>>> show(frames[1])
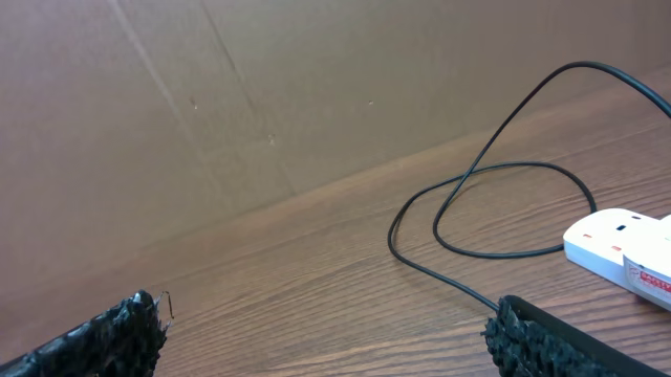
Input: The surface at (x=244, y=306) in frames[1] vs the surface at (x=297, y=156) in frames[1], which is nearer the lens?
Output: the surface at (x=244, y=306) in frames[1]
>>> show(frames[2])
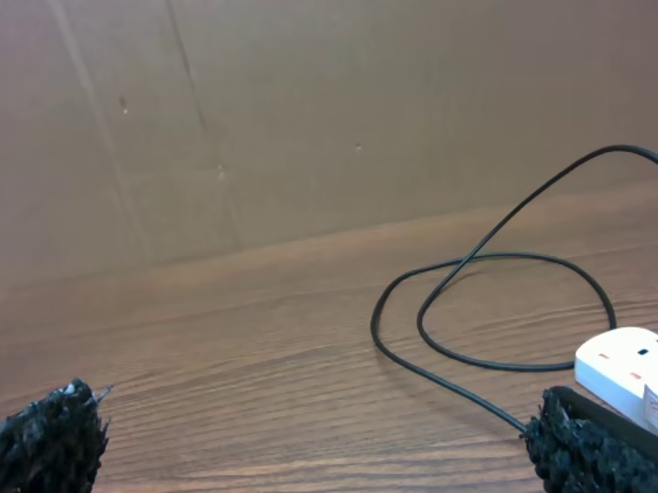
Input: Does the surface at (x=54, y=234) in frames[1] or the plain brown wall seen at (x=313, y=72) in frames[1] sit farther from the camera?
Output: the surface at (x=54, y=234) in frames[1]
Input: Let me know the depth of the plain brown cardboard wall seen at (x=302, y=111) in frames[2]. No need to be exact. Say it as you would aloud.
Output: twenty-three inches
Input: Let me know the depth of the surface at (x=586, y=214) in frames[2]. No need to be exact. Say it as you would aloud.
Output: twenty-one inches
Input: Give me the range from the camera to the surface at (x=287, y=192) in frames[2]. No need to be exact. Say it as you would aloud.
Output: twenty-five inches
